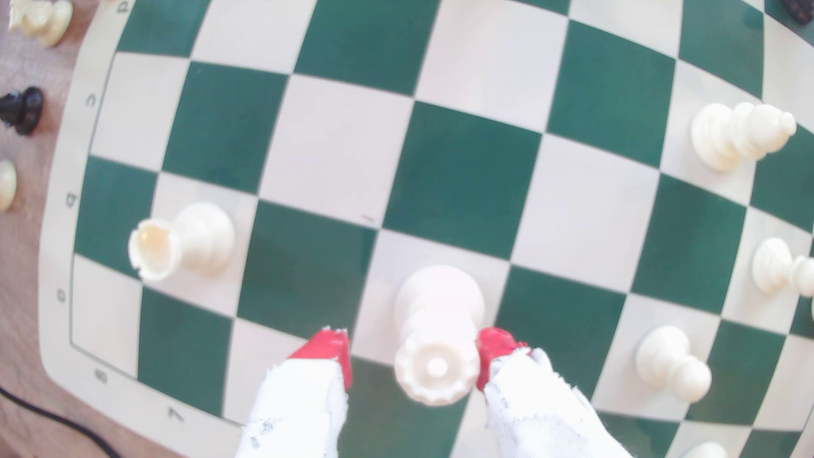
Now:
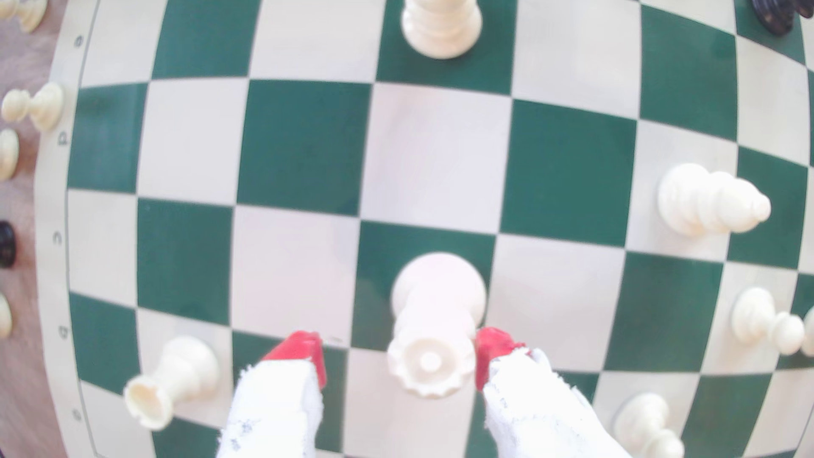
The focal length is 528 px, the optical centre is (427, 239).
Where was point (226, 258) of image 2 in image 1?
[269, 124]
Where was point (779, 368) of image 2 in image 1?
[794, 330]
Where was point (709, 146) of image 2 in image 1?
[737, 97]
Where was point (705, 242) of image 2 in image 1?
[732, 181]
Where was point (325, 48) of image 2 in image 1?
out of view
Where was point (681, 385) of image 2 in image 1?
[702, 325]
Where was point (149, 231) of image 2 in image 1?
[193, 94]
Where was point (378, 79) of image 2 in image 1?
out of view
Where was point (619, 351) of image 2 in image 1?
[646, 275]
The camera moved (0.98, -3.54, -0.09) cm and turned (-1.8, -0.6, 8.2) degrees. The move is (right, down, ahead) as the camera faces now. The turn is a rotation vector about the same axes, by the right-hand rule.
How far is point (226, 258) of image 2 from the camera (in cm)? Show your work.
Same point in image 1: (269, 124)
Lens distortion: too large to triangulate
Depth ~ 13.9 cm
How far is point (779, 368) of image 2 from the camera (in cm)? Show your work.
Same point in image 1: (794, 330)
Lens distortion: too large to triangulate
Depth ~ 13.8 cm
